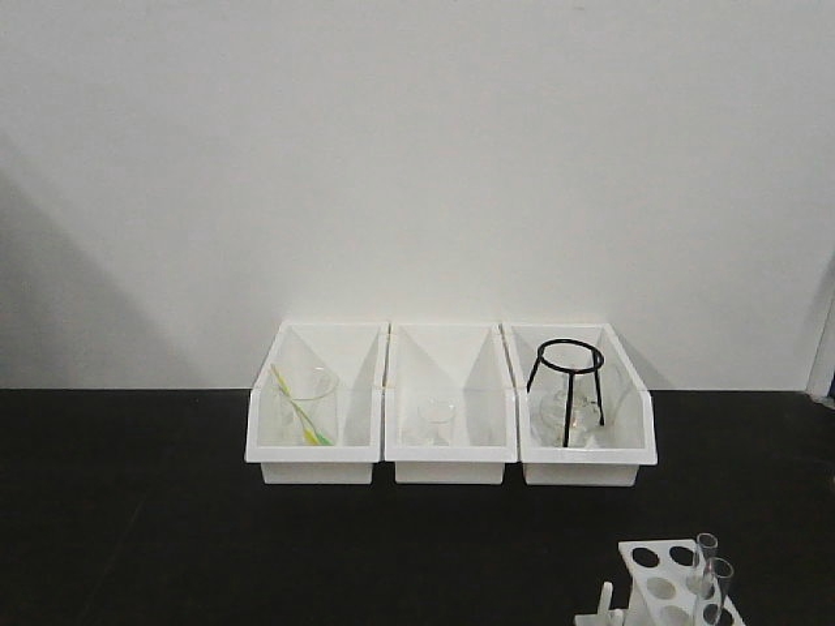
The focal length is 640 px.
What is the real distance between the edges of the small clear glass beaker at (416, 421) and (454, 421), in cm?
5.4
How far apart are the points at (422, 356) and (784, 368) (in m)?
0.535
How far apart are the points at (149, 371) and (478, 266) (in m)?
0.514
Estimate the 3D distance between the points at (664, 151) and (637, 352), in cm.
29.0
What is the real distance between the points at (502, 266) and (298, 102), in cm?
34.3
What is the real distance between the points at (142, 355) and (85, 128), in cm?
32.8
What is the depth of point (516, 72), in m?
0.783
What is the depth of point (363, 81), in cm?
78.9
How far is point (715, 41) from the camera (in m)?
0.771
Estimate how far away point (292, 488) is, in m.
0.773
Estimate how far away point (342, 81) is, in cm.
78.9
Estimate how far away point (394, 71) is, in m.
0.784
